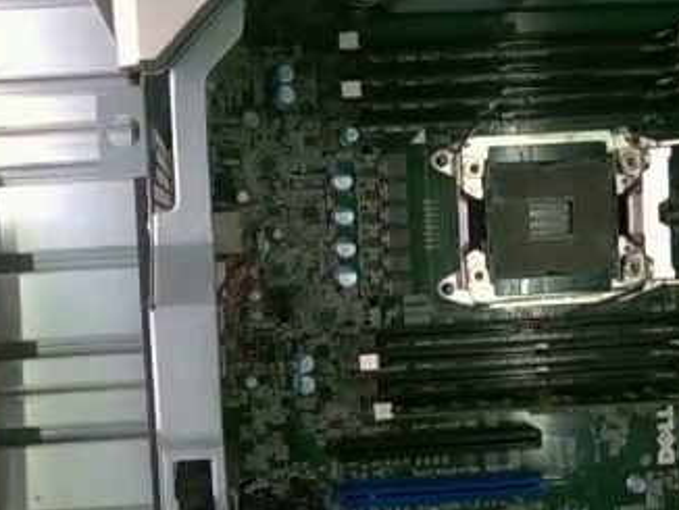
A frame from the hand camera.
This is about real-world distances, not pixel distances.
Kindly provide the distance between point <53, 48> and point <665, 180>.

10.7 inches

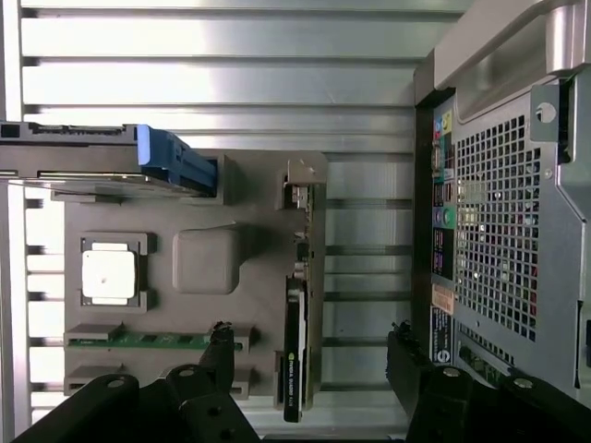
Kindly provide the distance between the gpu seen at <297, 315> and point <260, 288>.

3.2 inches

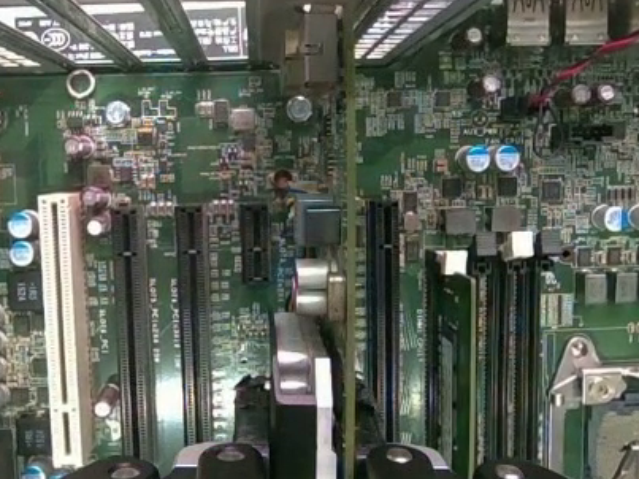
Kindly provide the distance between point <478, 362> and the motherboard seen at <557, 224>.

2.1 inches

